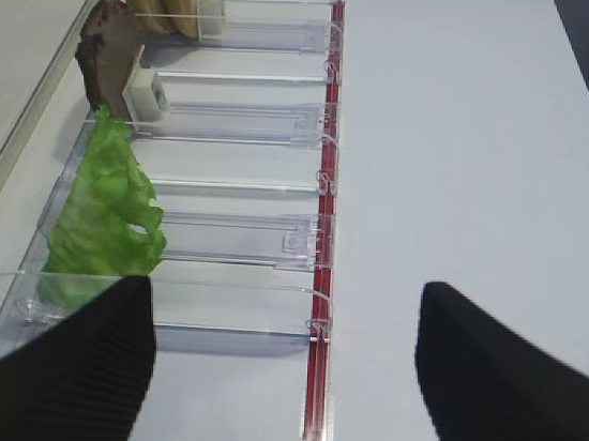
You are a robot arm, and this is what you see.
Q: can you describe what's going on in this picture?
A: a clear plastic rack with several crossbars sits on a white surface, with a long red strip running down its right side. a green leafy piece and a dark brown item are on the left, with some tan pieces near the top. two dark gripper fingers reach in from the bottom, and the right side of the surface is mostly empty.
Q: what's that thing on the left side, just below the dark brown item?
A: a green leafy piece, looks like lettuce
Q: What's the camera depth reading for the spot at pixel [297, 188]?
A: 35.0 cm
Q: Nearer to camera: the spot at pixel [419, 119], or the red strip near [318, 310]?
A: The red strip near [318, 310]
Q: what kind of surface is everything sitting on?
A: a plain white surface
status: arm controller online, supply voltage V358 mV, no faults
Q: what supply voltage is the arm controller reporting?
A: V358 mV
